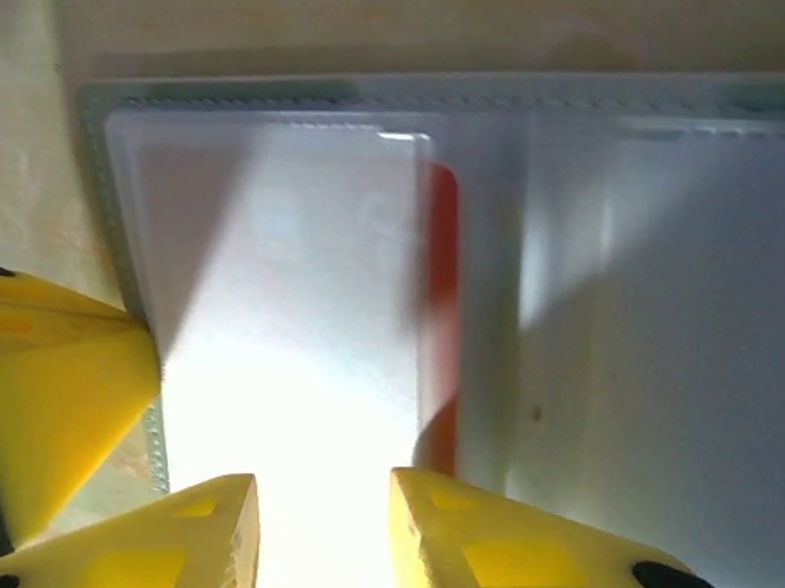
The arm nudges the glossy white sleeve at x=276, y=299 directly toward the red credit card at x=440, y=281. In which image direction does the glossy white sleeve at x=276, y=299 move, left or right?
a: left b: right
b
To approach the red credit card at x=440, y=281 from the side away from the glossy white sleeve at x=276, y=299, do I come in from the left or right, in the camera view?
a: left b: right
b
